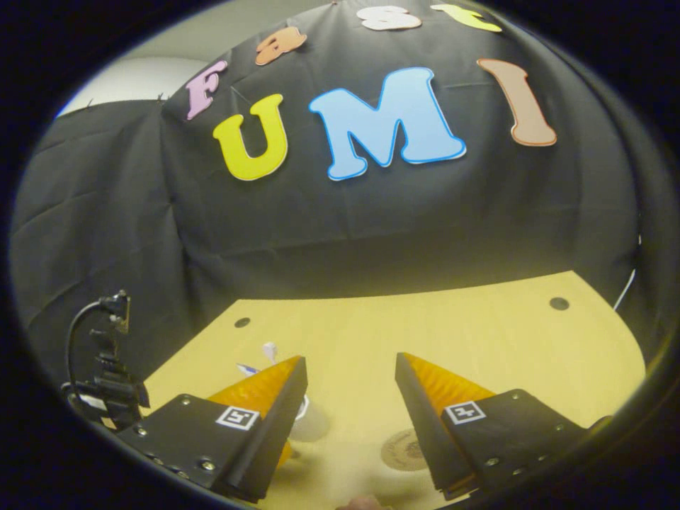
Depth estimate for the cup at (308,421), please.
A. 99.4 centimeters
B. 40.7 centimeters
C. 63.6 centimeters
D. 26.0 centimeters
D.
Of point (453,120) and point (426,381), which sits deeper in the scene?
A. point (453,120)
B. point (426,381)
A.
Which lies at a shorter distance from the camera: point (273,229) or point (185,281)?
A. point (185,281)
B. point (273,229)
B.
Range to point (282,100)?
A. 52.8 centimeters
B. 25.7 centimeters
C. 108.5 centimeters
D. 223.2 centimeters
A.
Determine the additional camera distance of point (319,314) over point (413,124).
A. 4.8 centimeters
B. 7.1 centimeters
C. 10.7 centimeters
D. 16.0 centimeters
D.
Estimate how far the cup at (308,421) lies from point (413,124) in the physical scene.
A. 69.8 centimeters
B. 39.5 centimeters
C. 22.3 centimeters
D. 12.6 centimeters
A.
